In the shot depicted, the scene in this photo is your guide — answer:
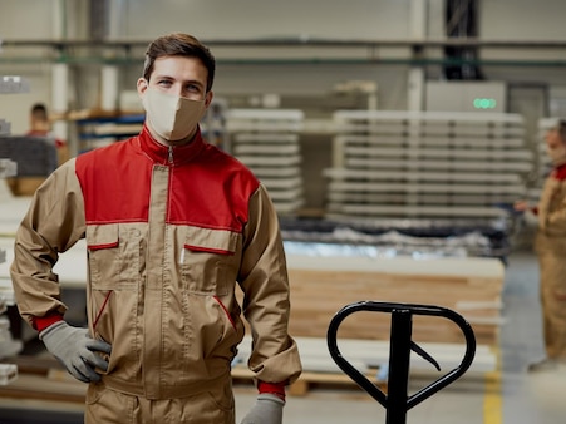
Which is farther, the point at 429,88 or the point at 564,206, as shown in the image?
the point at 429,88

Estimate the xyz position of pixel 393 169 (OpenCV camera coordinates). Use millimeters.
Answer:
(1430, -544, 13116)

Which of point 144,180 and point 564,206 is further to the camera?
point 564,206

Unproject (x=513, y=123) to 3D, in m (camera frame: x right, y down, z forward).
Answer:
(2.89, -1.11, 12.68)

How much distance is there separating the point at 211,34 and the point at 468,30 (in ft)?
12.8

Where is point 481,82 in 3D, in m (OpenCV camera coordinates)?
(2.59, -1.70, 13.27)

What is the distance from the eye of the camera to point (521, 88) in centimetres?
1340

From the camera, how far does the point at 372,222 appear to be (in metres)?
11.8

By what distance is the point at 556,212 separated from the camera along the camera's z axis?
24.9 feet

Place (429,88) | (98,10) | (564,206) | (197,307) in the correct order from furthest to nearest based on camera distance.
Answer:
(98,10) > (429,88) > (564,206) > (197,307)

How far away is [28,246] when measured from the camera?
3.14 metres

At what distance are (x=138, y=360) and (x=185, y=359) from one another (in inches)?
5.4

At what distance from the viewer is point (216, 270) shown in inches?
118

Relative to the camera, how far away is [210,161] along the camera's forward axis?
10.2 feet

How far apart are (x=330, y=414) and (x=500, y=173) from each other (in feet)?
22.3

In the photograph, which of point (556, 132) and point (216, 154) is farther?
point (556, 132)

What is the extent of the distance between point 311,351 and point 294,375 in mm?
4334

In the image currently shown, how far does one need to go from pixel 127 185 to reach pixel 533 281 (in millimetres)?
9736

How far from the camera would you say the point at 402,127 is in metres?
13.1

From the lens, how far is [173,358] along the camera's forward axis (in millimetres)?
2974

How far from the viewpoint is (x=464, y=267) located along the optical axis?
8073 millimetres

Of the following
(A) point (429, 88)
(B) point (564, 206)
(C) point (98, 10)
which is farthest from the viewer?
(C) point (98, 10)

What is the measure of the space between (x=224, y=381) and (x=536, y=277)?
982cm
